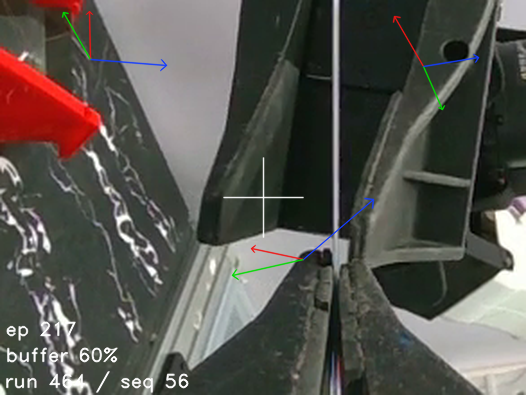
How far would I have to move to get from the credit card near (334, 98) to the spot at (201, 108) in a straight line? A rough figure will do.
about 53 cm

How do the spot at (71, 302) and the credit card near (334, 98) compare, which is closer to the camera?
the credit card near (334, 98)

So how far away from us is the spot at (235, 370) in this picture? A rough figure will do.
about 9 cm

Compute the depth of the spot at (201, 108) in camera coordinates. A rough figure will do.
about 77 cm

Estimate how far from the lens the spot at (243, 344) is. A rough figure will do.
about 10 cm

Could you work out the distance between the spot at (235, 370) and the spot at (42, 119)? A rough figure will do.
about 43 cm

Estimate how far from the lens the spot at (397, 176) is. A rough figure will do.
about 20 cm

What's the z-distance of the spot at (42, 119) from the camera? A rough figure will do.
about 50 cm

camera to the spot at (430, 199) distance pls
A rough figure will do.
about 24 cm

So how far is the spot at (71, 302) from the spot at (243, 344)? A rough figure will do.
about 51 cm

